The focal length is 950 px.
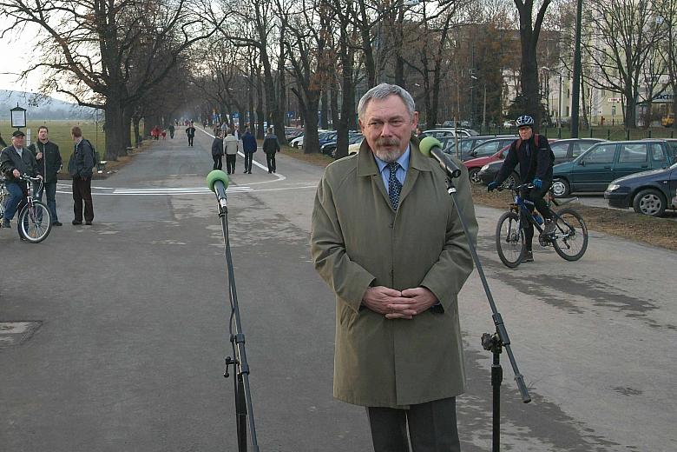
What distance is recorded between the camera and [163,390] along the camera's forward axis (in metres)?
6.38

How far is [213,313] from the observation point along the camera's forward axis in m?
9.04

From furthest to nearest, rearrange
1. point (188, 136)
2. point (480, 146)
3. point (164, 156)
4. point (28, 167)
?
point (188, 136) → point (164, 156) → point (480, 146) → point (28, 167)

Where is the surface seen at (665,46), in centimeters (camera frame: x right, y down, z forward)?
(2292, -1257, 6638)

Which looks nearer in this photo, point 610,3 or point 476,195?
point 476,195

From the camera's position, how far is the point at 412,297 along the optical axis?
3473mm

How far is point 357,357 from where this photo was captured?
356 cm

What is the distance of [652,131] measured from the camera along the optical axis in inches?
2719

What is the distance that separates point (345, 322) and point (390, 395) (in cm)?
33

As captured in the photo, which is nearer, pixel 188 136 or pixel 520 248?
pixel 520 248

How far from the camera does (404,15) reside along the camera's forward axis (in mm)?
40625

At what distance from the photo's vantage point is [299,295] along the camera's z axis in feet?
32.7

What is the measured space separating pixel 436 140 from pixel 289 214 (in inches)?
600

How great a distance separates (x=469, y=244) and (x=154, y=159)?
49.1m

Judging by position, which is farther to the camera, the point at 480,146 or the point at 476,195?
the point at 480,146

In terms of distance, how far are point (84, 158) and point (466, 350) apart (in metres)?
11.5

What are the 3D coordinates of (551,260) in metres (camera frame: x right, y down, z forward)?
(2.78, 0.45, 12.33)

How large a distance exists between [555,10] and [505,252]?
6204cm

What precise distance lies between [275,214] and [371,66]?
2196 cm

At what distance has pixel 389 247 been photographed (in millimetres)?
3520

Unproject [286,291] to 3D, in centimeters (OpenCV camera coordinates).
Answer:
(-56, 71, 1025)

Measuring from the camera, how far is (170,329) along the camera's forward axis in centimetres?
830

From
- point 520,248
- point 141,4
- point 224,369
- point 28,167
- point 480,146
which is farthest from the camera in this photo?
point 141,4
